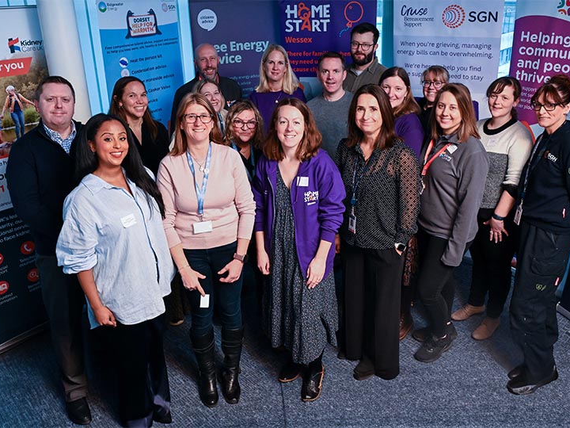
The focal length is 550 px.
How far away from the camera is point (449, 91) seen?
2.89 metres

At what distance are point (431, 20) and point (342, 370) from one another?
2997 millimetres

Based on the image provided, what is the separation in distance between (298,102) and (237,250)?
31.9 inches

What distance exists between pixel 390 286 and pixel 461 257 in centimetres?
43

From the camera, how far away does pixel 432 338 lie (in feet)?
11.0

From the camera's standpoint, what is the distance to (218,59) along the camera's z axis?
479 centimetres

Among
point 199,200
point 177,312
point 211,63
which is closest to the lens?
point 199,200

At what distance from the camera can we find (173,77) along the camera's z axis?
515cm

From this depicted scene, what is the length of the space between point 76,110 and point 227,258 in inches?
68.9

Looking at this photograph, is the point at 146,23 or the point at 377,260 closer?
the point at 377,260

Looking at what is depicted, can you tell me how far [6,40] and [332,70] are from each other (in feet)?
6.73

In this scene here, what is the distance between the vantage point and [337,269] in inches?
176

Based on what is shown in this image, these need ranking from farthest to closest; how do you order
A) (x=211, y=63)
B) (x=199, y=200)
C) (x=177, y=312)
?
(x=211, y=63), (x=177, y=312), (x=199, y=200)

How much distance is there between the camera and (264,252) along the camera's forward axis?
9.60 ft

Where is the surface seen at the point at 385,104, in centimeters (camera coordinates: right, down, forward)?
(49, -54, 270)

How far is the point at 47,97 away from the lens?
108 inches

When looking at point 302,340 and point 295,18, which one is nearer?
point 302,340

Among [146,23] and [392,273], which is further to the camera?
[146,23]

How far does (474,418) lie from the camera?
9.26 feet

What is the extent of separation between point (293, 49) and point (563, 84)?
315cm

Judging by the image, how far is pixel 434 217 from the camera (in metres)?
3.01

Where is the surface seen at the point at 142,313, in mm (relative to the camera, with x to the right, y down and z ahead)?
(-627, 439, 2452)

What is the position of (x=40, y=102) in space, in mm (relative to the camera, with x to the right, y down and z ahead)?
(-1210, -551, 2756)
